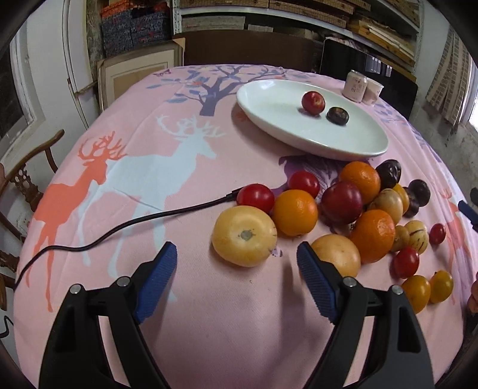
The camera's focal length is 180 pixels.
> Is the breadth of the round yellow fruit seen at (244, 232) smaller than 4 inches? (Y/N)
Y
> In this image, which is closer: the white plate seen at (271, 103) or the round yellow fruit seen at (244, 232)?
The round yellow fruit is nearer the lens.
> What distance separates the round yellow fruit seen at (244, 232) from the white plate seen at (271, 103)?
Somewhere around 26.0 centimeters.
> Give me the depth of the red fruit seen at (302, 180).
15.6 centimeters or so.
